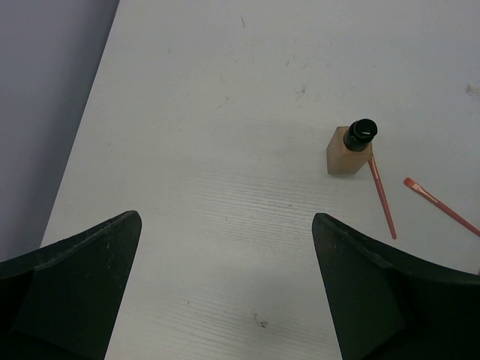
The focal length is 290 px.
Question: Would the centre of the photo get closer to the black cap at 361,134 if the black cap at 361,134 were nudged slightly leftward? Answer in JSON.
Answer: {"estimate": "yes"}

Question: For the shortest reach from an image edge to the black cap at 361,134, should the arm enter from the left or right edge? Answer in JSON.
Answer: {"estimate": "right"}

